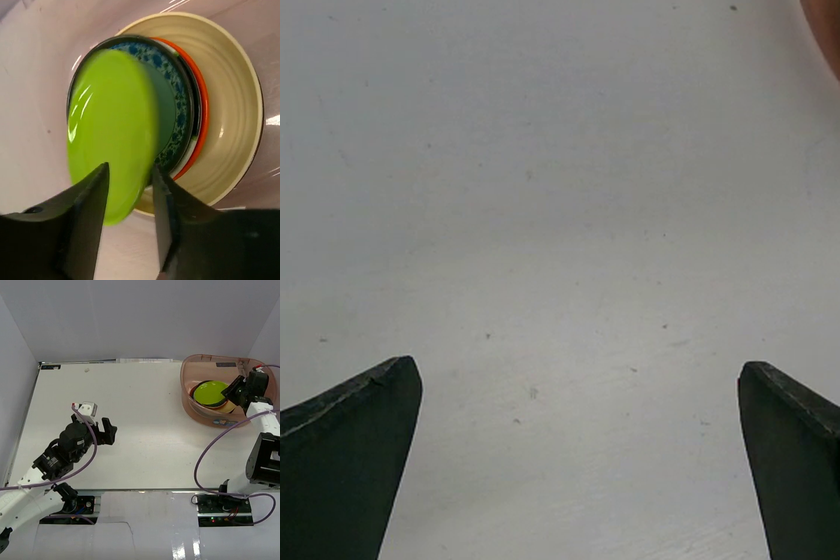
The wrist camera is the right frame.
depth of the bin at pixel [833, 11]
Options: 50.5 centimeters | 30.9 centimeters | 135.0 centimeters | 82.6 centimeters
50.5 centimeters
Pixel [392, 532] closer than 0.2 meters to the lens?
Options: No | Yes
No
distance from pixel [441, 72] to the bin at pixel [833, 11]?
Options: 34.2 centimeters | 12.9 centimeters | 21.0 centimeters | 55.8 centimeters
34.2 centimeters
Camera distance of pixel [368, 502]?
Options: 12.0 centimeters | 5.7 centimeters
12.0 centimeters
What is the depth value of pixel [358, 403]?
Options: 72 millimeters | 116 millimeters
116 millimeters
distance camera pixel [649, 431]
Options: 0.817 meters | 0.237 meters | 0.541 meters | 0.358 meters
0.358 meters
